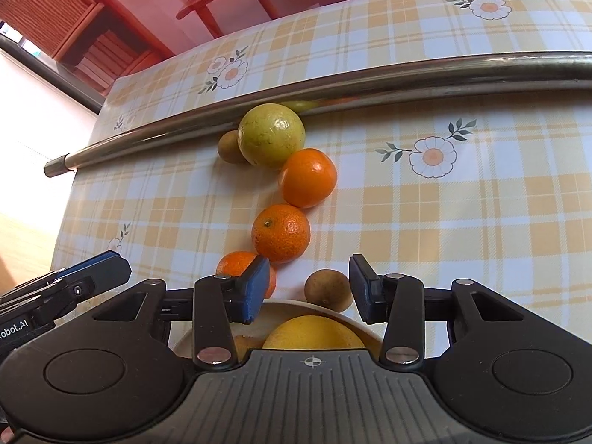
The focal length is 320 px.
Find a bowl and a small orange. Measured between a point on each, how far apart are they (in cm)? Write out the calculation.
Bowl: pixel (275, 311), depth: about 16.9 cm
Small orange: pixel (307, 178), depth: about 19.3 cm
Gap in the image plane: about 7.7 cm
Depth gap = 19.3 - 16.9 = 2.4 cm
Straight-line distance = sqrt(gap in the image plane^2 + depth gap^2) = sqrt(7.7^2 + 2.4^2) = 8.1 cm
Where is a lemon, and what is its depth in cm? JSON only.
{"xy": [310, 330], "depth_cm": 13.8}
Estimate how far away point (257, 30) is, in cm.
34.2
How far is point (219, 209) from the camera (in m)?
0.250
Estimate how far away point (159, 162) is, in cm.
31.3
